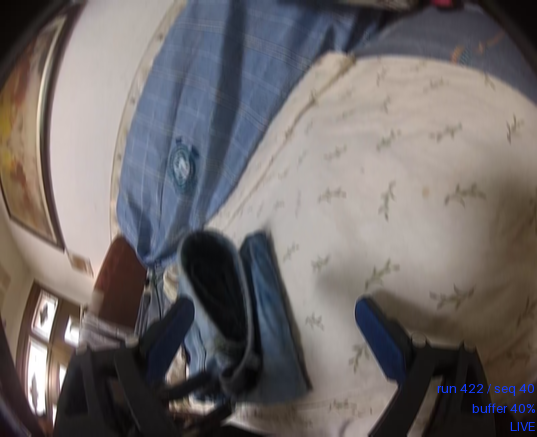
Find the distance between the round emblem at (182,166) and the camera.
Depth: 508 millimetres.
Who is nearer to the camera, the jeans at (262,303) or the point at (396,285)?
The point at (396,285) is closest.
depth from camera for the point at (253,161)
419 millimetres from the camera.
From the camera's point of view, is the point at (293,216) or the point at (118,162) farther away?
It's the point at (118,162).
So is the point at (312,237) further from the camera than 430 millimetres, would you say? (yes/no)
no
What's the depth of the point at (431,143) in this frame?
The depth is 98 millimetres.
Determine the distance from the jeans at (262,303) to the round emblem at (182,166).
Around 470 millimetres.
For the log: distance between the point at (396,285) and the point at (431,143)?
Somewhere around 99 millimetres.
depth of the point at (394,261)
Its depth is about 111 millimetres.
